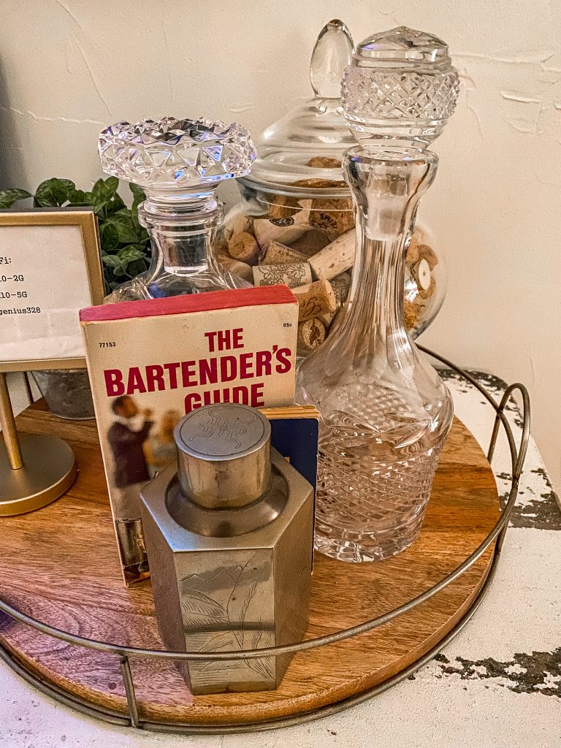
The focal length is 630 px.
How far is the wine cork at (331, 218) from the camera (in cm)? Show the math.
Edges: (308, 218), (354, 218)
Actual size: about 3.9 cm
Size in pixels = 354 - 308 = 46 px
Distance from the camera = focal length * actual size / size in pixels = 630 * 3.9 / 46 = 53.4 cm
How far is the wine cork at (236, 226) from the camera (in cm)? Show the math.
Edges: (223, 228), (250, 228)
Actual size: about 2.5 cm
Size in pixels = 250 - 223 = 27 px
Distance from the camera = focal length * actual size / size in pixels = 630 * 2.5 / 27 = 58.3 cm
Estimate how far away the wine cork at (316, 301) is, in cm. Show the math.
Edges: (298, 305), (334, 294)
Actual size: about 3.2 cm
Size in pixels = sqrt((334 - 298)^2 + (305 - 294)^2) = 38 px
Distance from the camera = focal length * actual size / size in pixels = 630 * 3.2 / 38 = 53.1 cm
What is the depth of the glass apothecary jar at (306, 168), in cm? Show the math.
Edges: (320, 31), (434, 320)
Actual size: about 27.1 cm
Size in pixels = sqrt((434 - 320)^2 + (320 - 31)^2) = 311 px
Distance from the camera = focal length * actual size / size in pixels = 630 * 27.1 / 311 = 54.9 cm
